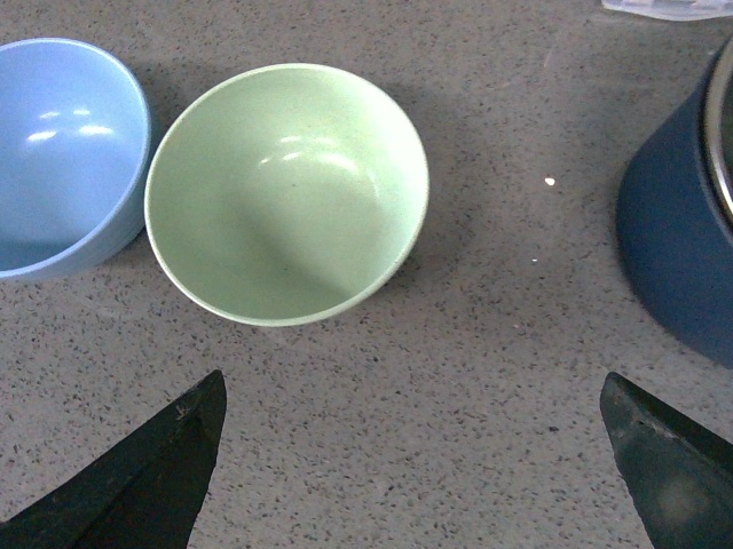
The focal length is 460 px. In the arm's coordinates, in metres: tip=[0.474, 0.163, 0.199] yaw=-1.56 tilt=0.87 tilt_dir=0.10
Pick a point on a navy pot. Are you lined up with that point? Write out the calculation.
Navy pot: at (676, 206)
Going straight down, the gripper lands at: (408, 415)
Offset right in the picture ~ 0.116 m
Offset up in the picture ~ 0.083 m
Picture right, in the arm's axes = (cos(yaw), sin(yaw)) = (cos(-1.56), sin(-1.56)) = (0.011, -1.000)
Picture up, in the arm's axes = (-sin(yaw), cos(yaw)) = (1.000, 0.011)
Move = offset right * picture right + offset up * picture up = 0.116 * (0.011, -1.000) + 0.083 * (1.000, 0.011) = (0.084, -0.115) m
New position = tip + move = (0.474, 0.163) + (0.084, -0.115) = (0.558, 0.048) m
Distance to move = sqrt(0.084**2 + (-0.115)**2) = 0.142 m
Lined up (within 0.02 m)? 0.142 >= 0.02, so no
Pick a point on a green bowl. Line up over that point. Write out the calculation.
Green bowl: at (286, 193)
Going straight down, the gripper lands at: (408, 415)
Offset right in the picture ~ -0.070 m
Offset up in the picture ~ 0.124 m
Picture right, in the arm's axes = (cos(yaw), sin(yaw)) = (cos(-1.56), sin(-1.56)) = (0.011, -1.000)
Picture up, in the arm's axes = (-sin(yaw), cos(yaw)) = (1.000, 0.011)
Move = offset right * picture right + offset up * picture up = -0.070 * (0.011, -1.000) + 0.124 * (1.000, 0.011) = (0.123, 0.071) m
New position = tip + move = (0.474, 0.163) + (0.123, 0.071) = (0.597, 0.234) m
Distance to move = sqrt(0.123**2 + 0.071**2) = 0.142 m
Lined up already (within 0.02 m)? 0.142 >= 0.02, so no
